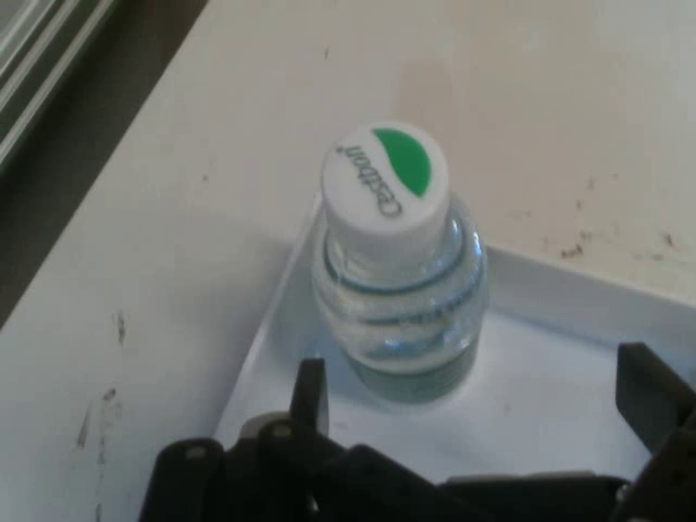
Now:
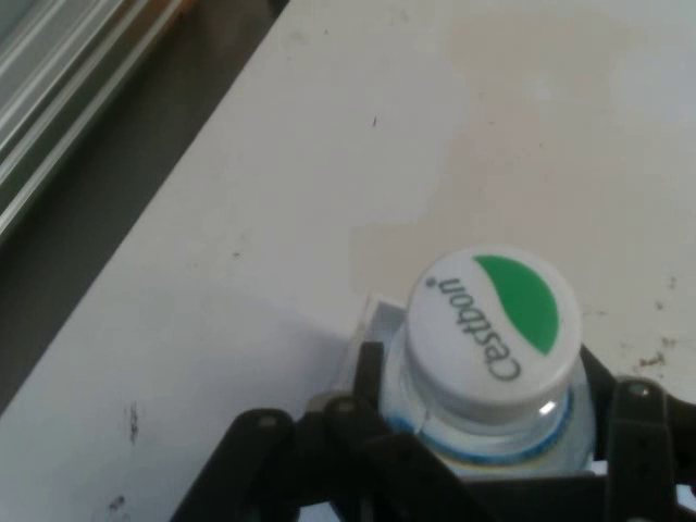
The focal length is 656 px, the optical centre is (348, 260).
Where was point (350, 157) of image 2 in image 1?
[306, 86]
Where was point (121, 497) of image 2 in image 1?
[113, 390]
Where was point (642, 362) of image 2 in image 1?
[562, 254]
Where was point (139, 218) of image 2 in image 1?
[115, 149]
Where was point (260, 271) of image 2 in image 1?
[227, 192]
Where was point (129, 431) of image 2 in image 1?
[118, 333]
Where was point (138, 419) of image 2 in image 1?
[125, 322]
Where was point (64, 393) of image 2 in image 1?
[57, 304]
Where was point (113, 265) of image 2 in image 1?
[94, 192]
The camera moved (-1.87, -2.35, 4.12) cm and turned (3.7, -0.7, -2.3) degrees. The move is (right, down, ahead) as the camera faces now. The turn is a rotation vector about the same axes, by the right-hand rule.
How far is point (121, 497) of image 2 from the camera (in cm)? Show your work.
Same point in image 1: (113, 390)
Lens distortion: small
With the camera's turn undone = (113, 390) rotated by (-3.7, 0.7, 2.3) degrees = (113, 424)
Shift in y = 424 - 497 = -73 px
Pixels from centre = 424 - 260 = 164 px
Depth = (focal length · move down - pixels from centre · move ahead) / shift = (656 · (-2.35) - 164 · 4.12) / (-73) = (-1541.6 - 675.68) / (-73) = -2217.28 / (-73) = 30.4 cm
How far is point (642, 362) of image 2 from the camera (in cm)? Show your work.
Same point in image 1: (562, 254)
Lens distortion: small
With the camera's turn undone = (562, 254) rotated by (-3.7, 0.7, 2.3) degrees = (571, 305)
Shift in x = 571 - 642 = -71 px
Pixels from centre = 571 - 348 = 223 px
Depth = (focal length · move right - pixels from centre · move ahead) / shift = (656 · (-1.87) - 223 · 4.12) / (-71) = (-1226.72 - 918.76) / (-71) = -2145.48 / (-71) = 30.2 cm
